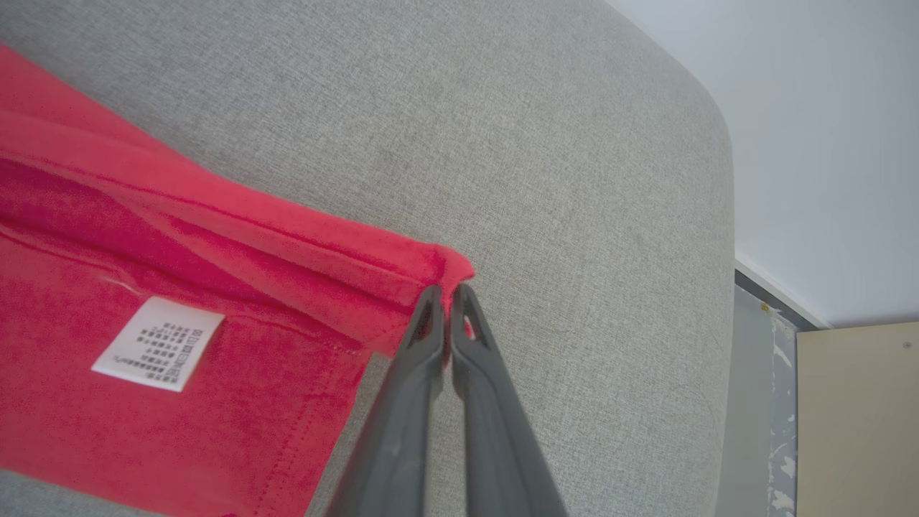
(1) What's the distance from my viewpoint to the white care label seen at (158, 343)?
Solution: 11.3 cm
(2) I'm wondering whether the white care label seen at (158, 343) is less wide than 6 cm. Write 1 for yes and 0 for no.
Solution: 1
